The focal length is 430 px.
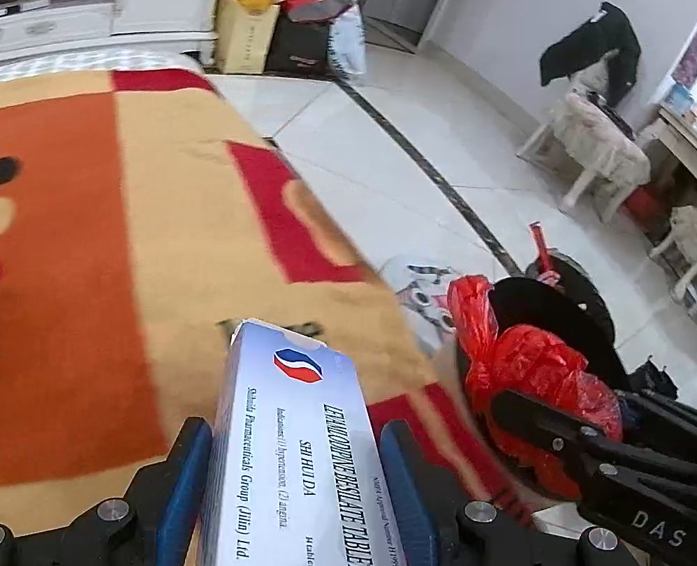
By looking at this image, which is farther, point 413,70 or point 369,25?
point 369,25

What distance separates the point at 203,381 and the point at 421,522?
137 millimetres

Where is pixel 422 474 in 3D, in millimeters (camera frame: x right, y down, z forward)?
(18, 44, 92)

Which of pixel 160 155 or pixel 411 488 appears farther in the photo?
pixel 160 155

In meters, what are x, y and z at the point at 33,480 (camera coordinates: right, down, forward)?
(-0.125, 0.077, 0.125)

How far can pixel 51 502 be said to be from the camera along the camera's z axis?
123mm

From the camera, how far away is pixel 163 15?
1322mm

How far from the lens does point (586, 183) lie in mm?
1791

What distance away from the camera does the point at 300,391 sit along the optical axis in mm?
127

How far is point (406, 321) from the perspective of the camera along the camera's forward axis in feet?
0.896

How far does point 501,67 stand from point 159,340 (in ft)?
10.243

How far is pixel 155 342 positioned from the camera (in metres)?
0.189

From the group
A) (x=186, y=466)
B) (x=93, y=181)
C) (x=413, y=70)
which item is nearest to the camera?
(x=186, y=466)

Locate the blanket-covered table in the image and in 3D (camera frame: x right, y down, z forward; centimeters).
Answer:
[93, 235], at (-14.5, -3.1, 21.6)

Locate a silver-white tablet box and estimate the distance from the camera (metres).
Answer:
(295,486), 0.094 metres

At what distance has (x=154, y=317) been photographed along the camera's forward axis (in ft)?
0.650

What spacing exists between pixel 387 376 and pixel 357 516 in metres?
0.141

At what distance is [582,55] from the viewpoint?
170.6cm

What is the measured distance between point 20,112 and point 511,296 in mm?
470
